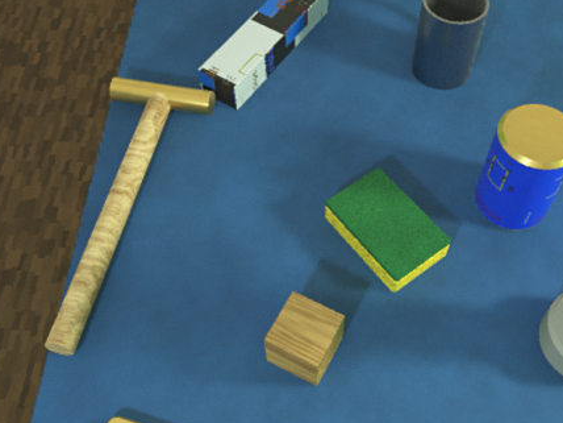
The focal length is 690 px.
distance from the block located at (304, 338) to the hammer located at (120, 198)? 23.7 cm.
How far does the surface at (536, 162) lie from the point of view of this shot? 57.9 cm.
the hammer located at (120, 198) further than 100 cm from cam Nope.
